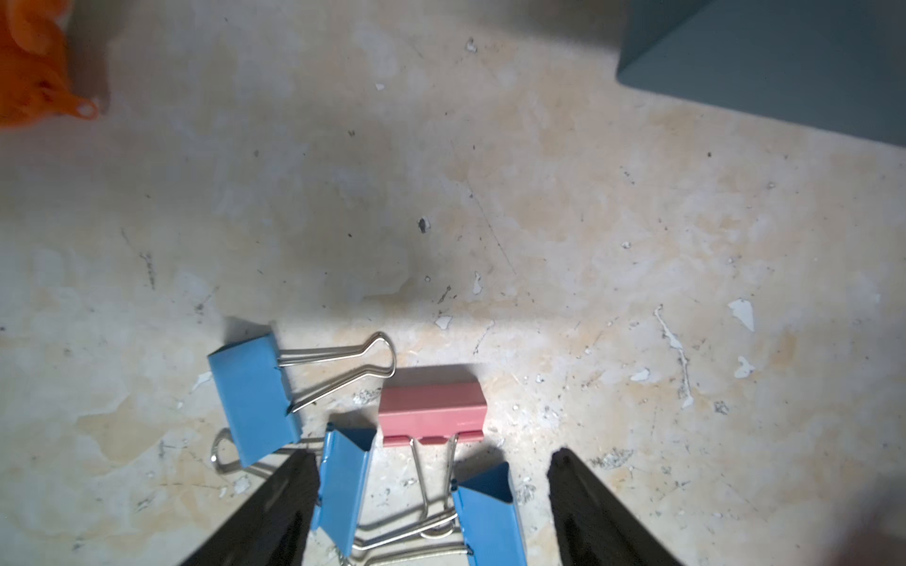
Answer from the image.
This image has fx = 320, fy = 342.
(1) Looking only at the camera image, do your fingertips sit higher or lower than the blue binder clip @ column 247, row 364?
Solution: lower
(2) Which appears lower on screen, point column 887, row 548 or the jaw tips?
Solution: point column 887, row 548
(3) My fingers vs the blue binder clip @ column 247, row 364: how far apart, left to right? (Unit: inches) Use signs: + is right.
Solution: -3
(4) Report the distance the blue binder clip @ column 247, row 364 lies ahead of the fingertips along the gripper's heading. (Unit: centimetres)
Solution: 5
